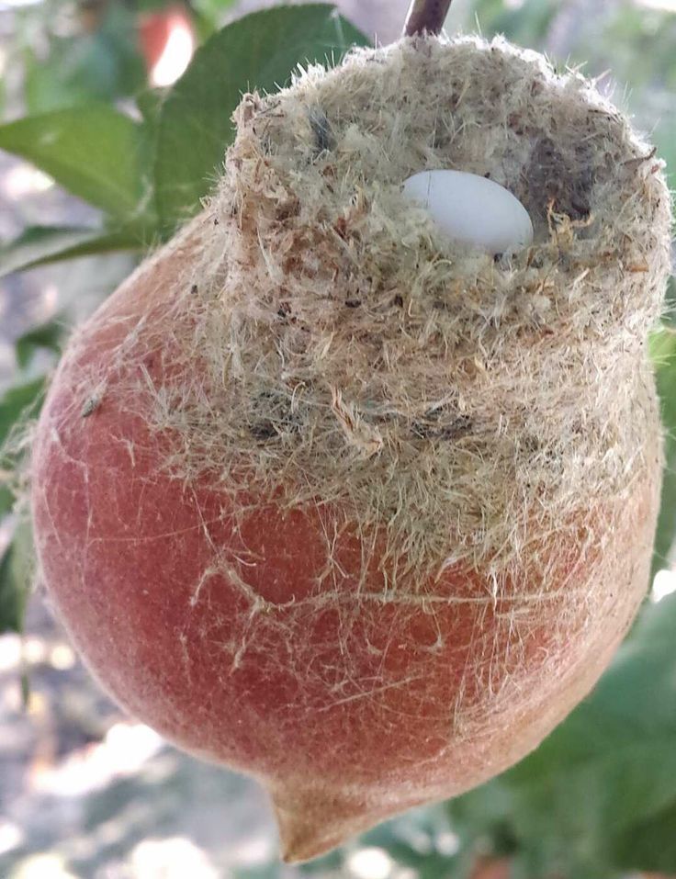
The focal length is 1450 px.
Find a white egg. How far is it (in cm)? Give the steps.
Pixel: (472, 209)
Opposite edges: (409, 178), (532, 239)
Span in the image = √((532 − 409)² + (239 − 178)²) = 137 px
Physical span ≈ 1.2 cm
Depth = focal length × physical span ÷ span in the image = 1450 × 1.2 ÷ 137 = 12.7 cm
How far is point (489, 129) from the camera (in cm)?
14.7
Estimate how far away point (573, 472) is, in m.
0.145
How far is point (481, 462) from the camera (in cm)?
14.2
